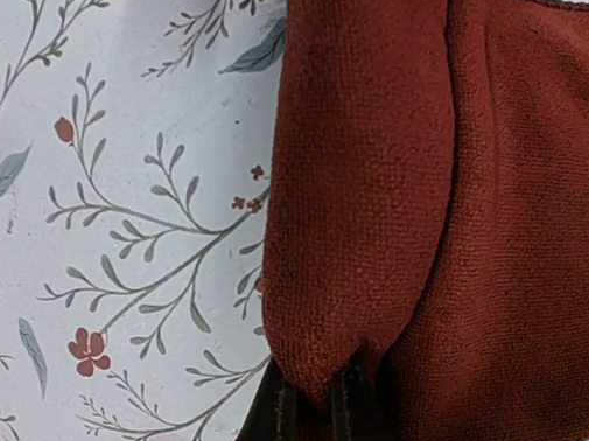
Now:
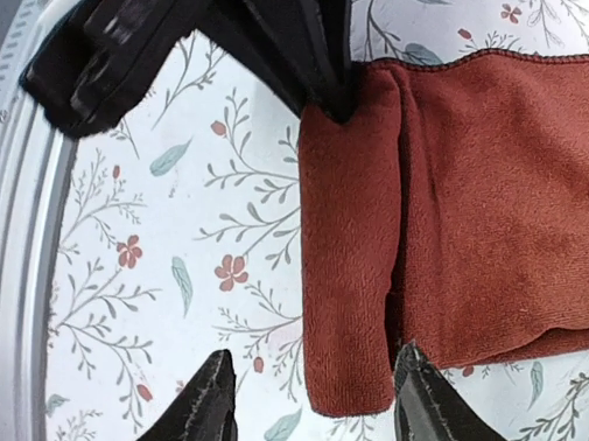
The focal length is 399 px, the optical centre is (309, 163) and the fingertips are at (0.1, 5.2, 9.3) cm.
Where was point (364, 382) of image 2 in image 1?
out of view
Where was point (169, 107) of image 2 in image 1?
[9, 93]
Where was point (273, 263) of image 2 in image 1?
[142, 349]
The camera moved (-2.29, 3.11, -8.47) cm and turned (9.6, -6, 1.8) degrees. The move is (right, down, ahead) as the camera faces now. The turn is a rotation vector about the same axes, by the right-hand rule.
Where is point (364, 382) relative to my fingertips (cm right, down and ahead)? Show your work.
Match in image 1: out of view, so can't triangulate
Estimated depth ≈ 12.5 cm
Right of the camera ≈ 1.9 cm
Down from the camera ≈ 7.7 cm
From the fingertips = (right, down, depth) - fingertips = (1.9, 7.7, 12.5) - (0.1, 5.2, 9.3) = (1.8, 2.5, 3.2) cm
Between the fingers? no
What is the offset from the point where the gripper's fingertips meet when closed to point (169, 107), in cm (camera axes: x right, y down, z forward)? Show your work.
Match in image 1: (9, 93)
Lens distortion: too large to triangulate
Estimated depth ≈ 22.5 cm
Right of the camera ≈ -8.3 cm
Down from the camera ≈ -3.3 cm
From the fingertips = (right, down, depth) - fingertips = (-8.3, -3.3, 22.5) - (0.1, 5.2, 9.3) = (-8.4, -8.5, 13.2) cm
Between the fingers? no
